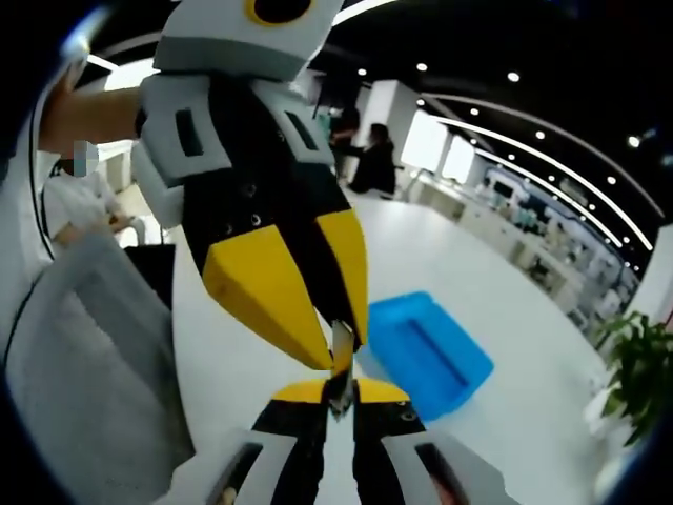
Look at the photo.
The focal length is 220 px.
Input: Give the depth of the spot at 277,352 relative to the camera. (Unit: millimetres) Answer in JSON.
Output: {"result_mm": 245}
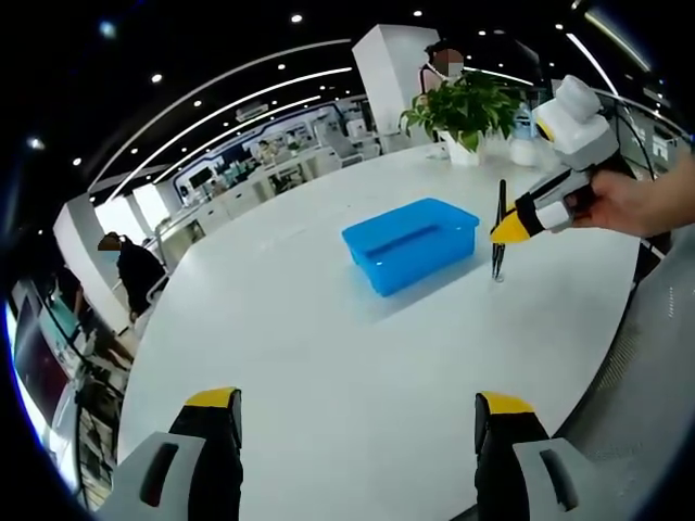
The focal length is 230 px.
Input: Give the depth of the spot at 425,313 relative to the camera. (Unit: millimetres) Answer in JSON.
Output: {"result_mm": 252}
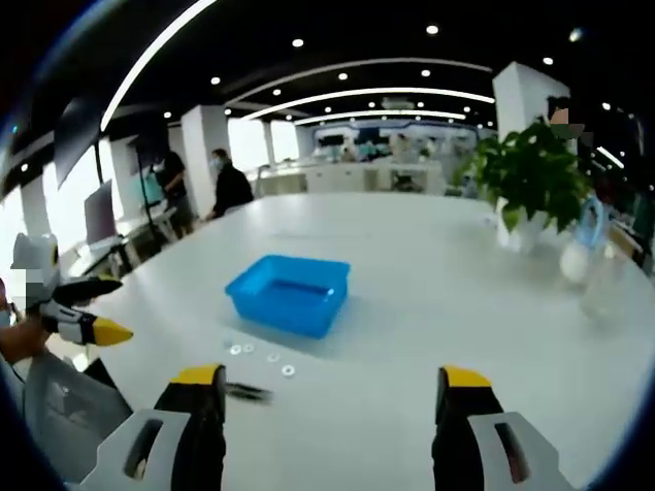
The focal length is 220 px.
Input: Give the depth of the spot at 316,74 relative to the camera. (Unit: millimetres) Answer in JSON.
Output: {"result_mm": 3128}
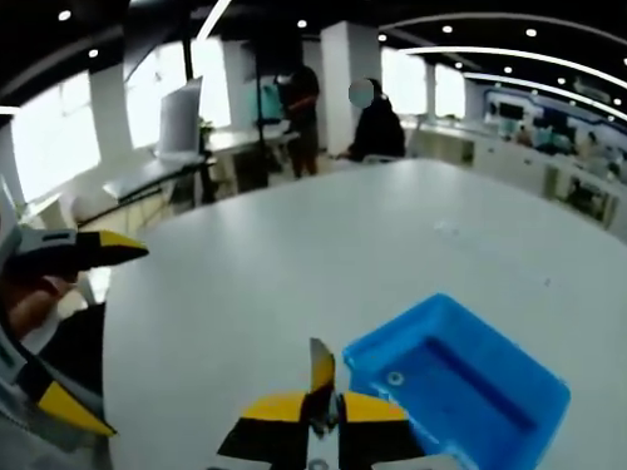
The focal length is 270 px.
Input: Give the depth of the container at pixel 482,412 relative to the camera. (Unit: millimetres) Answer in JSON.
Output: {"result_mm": 159}
